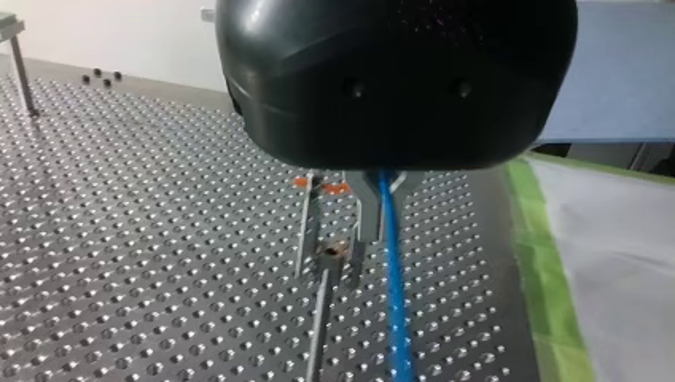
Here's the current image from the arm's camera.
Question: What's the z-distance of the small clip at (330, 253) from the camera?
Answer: I'd estimate 24.0 centimetres.

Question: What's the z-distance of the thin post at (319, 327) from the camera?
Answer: I'd estimate 26.4 centimetres.

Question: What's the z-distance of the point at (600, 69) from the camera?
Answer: I'd estimate 78.5 centimetres.

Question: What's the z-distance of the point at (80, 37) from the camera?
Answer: I'd estimate 113.5 centimetres.

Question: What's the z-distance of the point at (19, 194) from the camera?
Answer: I'd estimate 43.9 centimetres.

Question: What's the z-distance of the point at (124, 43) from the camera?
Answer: I'd estimate 113.3 centimetres.

